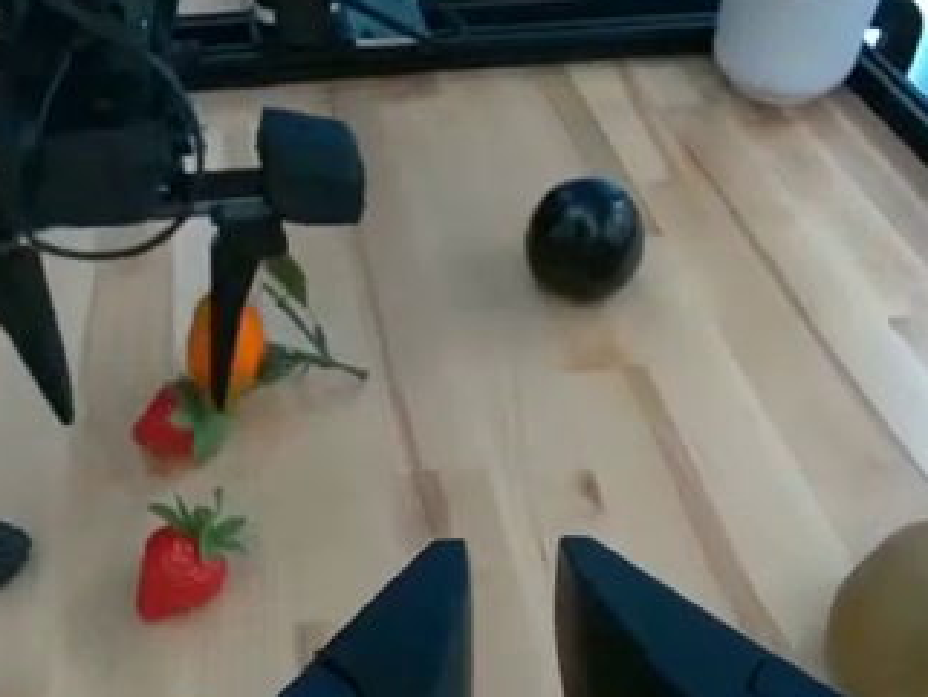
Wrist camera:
Operator: Someone sharing the camera's viewpoint is told to glance toward the brown kiwi. With 12 o'clock straight ahead, should they glance nearer 9 o'clock or 3 o'clock?
Robot: 3 o'clock
Operator: To make more packing room between the gripper and the brown kiwi, which direction should the brown kiwi be pushed, as seen from the camera, left or right?
Robot: right
